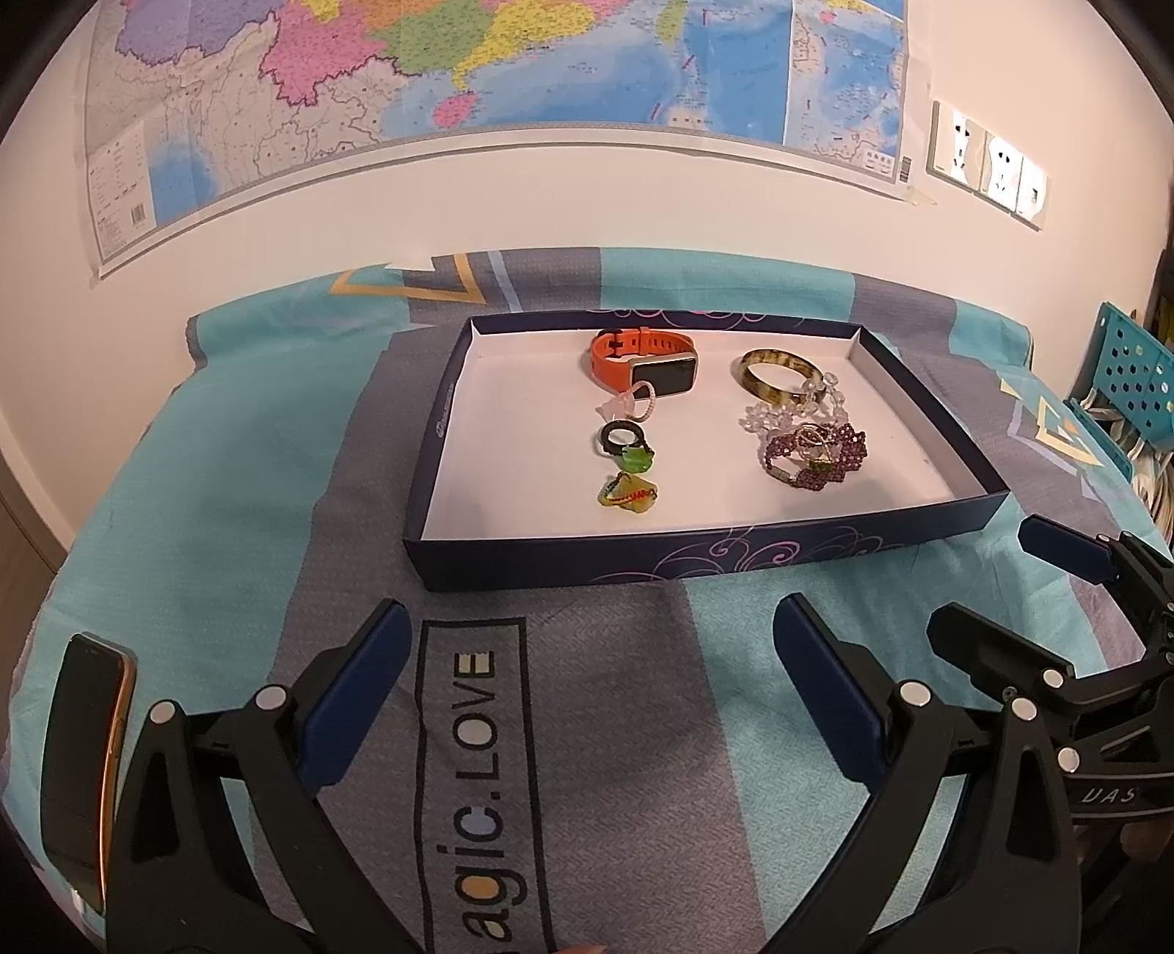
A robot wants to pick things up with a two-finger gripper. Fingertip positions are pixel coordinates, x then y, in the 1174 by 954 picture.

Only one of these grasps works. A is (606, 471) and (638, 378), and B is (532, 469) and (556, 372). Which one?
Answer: A

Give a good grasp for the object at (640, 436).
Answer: [[587, 422], [715, 382]]

